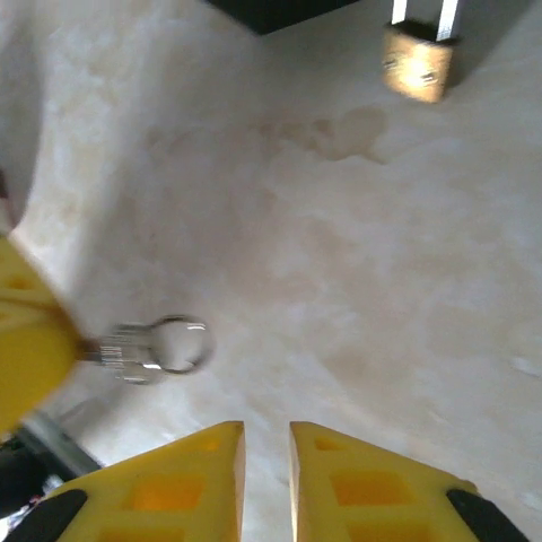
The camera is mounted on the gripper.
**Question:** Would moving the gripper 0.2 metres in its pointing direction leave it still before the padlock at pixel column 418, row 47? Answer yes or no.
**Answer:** No

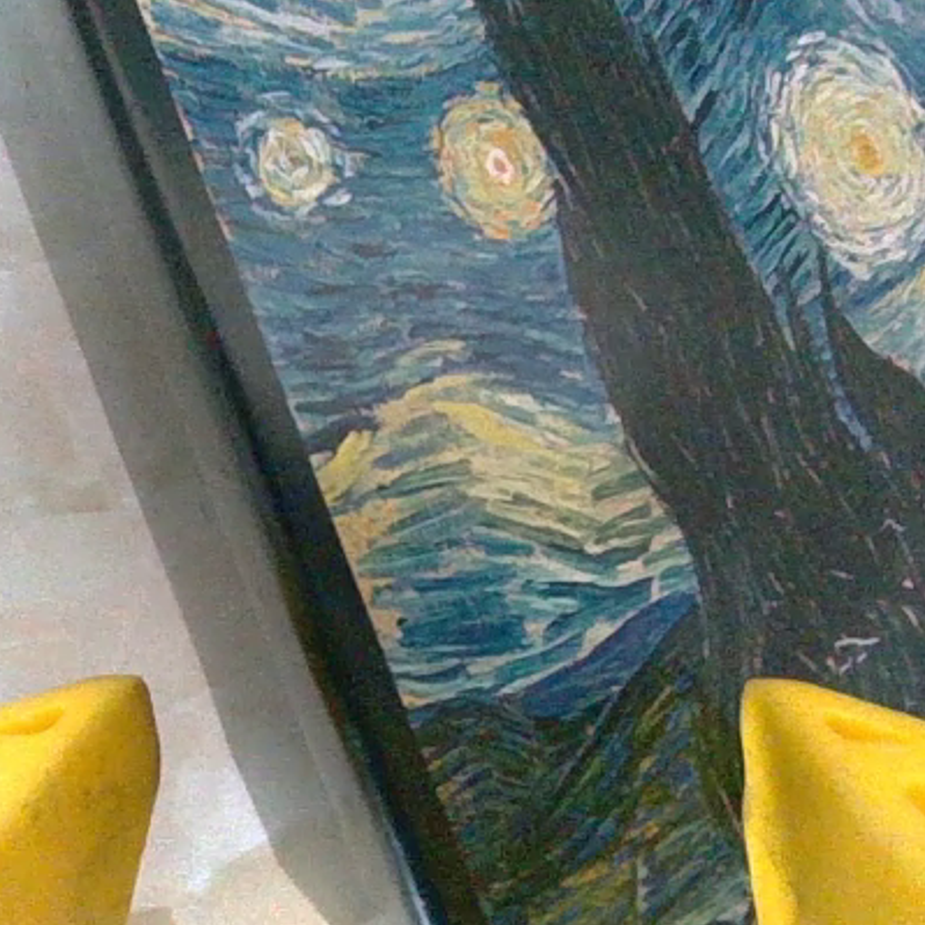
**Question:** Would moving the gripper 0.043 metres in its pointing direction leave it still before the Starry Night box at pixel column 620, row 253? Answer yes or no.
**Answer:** No

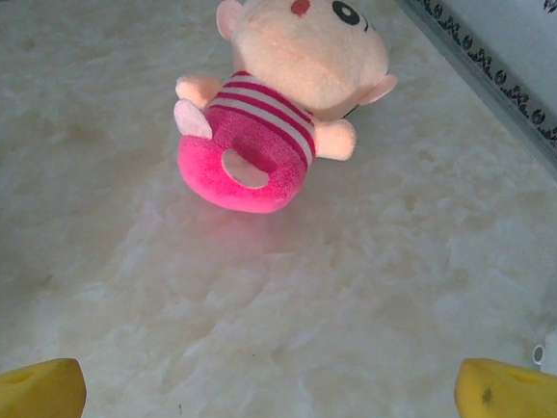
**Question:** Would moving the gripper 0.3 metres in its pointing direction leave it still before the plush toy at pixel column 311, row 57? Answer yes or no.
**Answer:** No

